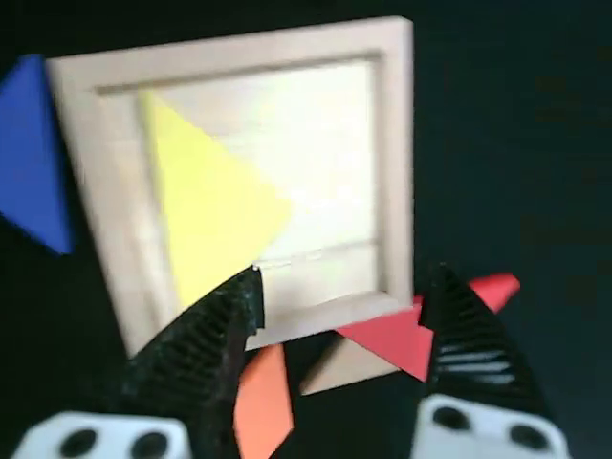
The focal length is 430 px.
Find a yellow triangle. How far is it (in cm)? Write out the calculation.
Position in the image: (224, 214)
Endpoints: (161, 201), (263, 182)
Size in the image = √((263 - 161)² + (201 - 182)²) = 104 px
Actual size ≈ 4.0 cm
Depth = focal length · actual size / size in the image = 430 · 4.0 / 104 = 16.5 cm
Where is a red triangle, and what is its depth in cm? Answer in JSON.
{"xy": [396, 337], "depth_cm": 21.1}
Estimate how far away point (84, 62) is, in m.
0.143
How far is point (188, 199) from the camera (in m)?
0.167
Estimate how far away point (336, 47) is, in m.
0.163
